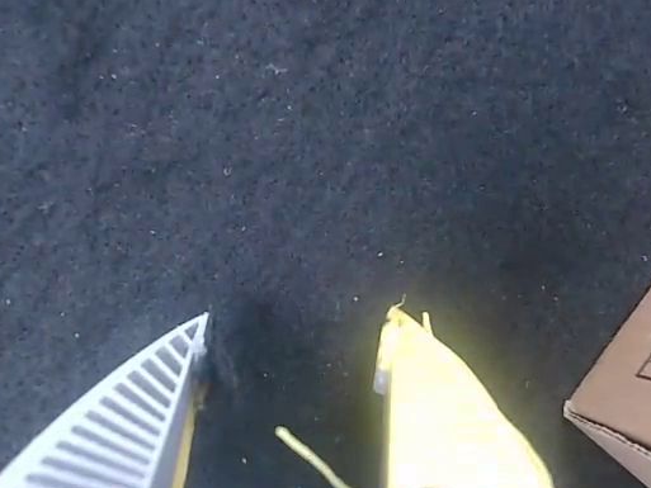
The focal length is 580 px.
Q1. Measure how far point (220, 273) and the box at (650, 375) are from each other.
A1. 9.5 cm

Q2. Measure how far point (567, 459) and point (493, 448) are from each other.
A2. 6.9 cm

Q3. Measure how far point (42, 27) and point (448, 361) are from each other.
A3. 11.3 cm

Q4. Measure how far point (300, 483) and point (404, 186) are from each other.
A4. 7.5 cm

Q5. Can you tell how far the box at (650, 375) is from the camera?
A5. 12.7 cm

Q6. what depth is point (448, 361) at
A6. 11.0 cm

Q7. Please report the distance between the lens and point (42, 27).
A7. 12.6 cm

